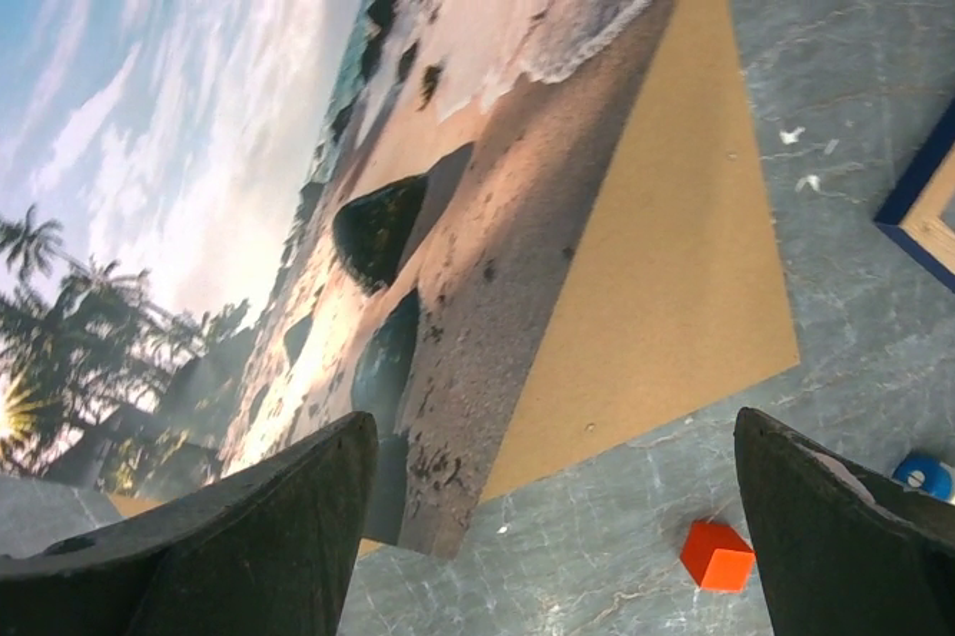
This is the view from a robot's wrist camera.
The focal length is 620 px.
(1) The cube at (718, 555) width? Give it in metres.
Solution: About 0.034 metres across.
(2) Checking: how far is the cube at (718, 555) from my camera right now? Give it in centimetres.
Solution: Somewhere near 31.0 centimetres.
